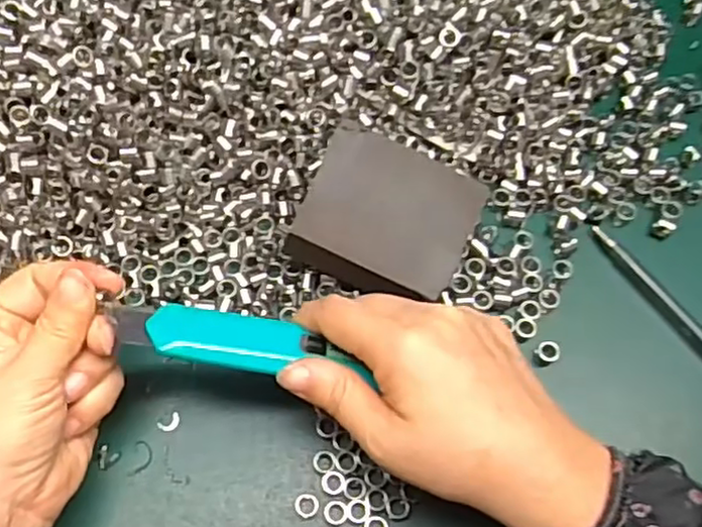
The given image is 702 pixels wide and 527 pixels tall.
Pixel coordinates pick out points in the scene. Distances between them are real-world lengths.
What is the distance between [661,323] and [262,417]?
8.08 inches

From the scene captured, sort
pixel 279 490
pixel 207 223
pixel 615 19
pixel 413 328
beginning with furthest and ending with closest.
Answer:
1. pixel 615 19
2. pixel 207 223
3. pixel 279 490
4. pixel 413 328

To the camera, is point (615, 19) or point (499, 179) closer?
point (499, 179)

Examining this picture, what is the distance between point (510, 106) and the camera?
0.395 metres

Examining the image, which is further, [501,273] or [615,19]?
[615,19]

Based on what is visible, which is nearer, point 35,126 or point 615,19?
point 35,126

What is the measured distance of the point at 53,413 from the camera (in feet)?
0.836

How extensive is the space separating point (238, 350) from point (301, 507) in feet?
0.275

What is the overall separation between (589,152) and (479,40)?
0.281 feet

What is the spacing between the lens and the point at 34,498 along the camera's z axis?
9.94 inches

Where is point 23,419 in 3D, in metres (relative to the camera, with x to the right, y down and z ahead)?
(-0.122, 0.058, 0.245)

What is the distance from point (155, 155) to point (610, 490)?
0.259 m

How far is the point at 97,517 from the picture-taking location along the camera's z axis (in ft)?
0.987

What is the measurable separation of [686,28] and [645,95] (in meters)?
0.068

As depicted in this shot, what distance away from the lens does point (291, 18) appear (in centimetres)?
38.2

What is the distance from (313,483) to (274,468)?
0.019 metres

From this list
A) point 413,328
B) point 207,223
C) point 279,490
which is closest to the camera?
point 413,328

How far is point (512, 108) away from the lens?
39.5 cm

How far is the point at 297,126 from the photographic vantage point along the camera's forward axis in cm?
37.0

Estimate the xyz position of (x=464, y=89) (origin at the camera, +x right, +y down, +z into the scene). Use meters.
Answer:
(0.058, -0.091, 0.386)

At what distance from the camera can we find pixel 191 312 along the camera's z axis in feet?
0.928

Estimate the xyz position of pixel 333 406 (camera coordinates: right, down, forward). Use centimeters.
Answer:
(-0.8, 5.6, 27.0)

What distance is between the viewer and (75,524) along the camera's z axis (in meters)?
0.298
